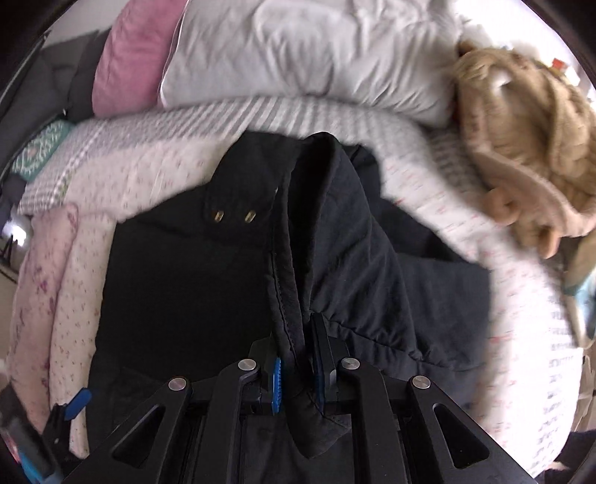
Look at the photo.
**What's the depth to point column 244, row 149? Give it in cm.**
~31.7 cm.

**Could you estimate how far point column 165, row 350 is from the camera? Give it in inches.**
~10.2 in.

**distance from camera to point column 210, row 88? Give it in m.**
~0.413 m.

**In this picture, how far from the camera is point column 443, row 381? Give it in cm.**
~19.9 cm.

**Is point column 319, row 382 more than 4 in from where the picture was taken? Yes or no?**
No.

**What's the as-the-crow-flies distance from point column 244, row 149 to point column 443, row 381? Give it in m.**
~0.415 m.

